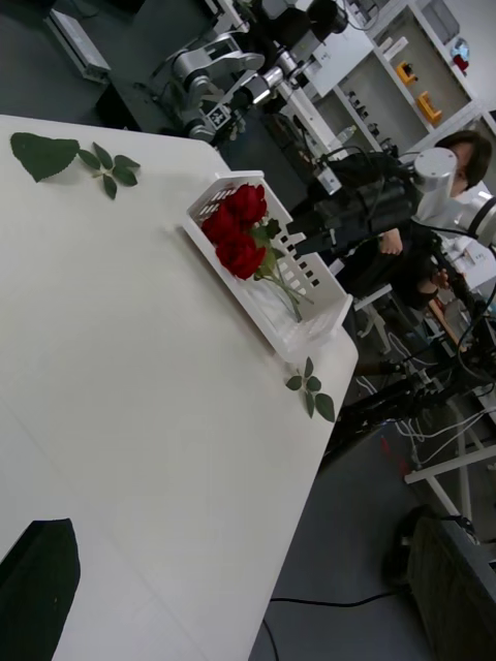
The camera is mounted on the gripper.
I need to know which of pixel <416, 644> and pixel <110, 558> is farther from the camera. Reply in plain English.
Ranking pixel <416, 644> and pixel <110, 558> by depth, the farther comes out as pixel <416, 644>.
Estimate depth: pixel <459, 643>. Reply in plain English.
The camera sees pixel <459, 643> at a depth of 8.6cm.
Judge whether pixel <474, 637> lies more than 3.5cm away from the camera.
Yes.
